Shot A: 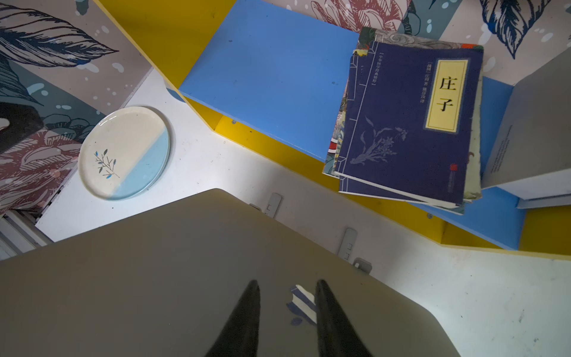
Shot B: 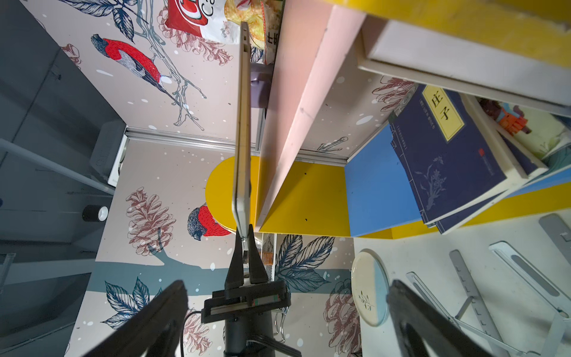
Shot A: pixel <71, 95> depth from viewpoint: 45.2cm
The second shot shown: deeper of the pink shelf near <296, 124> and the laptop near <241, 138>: The laptop
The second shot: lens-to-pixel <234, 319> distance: 22.5cm
